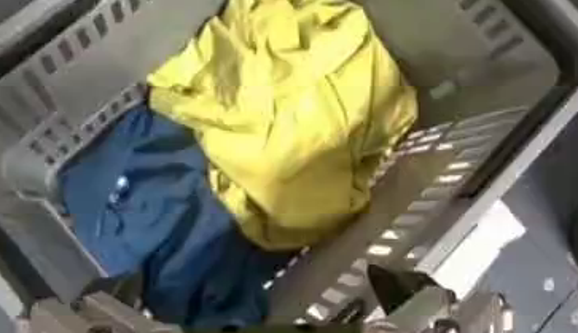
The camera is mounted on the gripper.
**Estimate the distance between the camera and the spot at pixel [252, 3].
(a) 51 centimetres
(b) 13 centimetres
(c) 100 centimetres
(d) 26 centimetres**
a

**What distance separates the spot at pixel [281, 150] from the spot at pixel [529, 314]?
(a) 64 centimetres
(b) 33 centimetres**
b

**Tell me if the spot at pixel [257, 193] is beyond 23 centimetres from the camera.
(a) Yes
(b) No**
a

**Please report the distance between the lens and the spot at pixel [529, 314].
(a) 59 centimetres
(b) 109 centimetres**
a

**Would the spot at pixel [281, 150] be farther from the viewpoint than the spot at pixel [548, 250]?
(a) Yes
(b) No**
b

